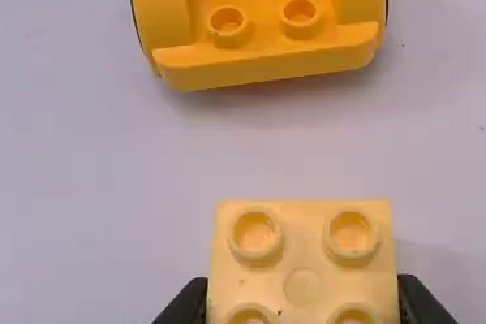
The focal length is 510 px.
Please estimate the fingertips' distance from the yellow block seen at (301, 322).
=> 1.3 centimetres
